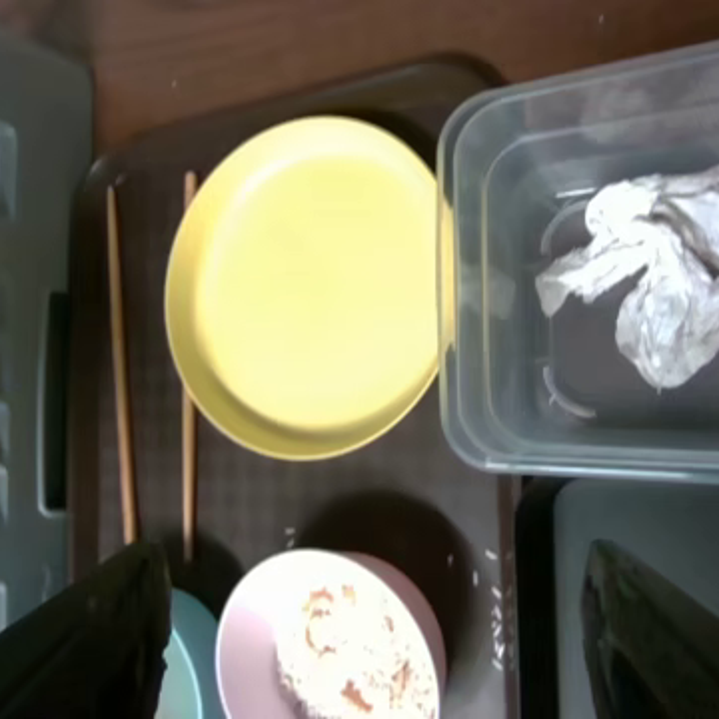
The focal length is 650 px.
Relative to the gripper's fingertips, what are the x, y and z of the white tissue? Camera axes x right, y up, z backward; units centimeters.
(12.4, 9.0, -17.1)
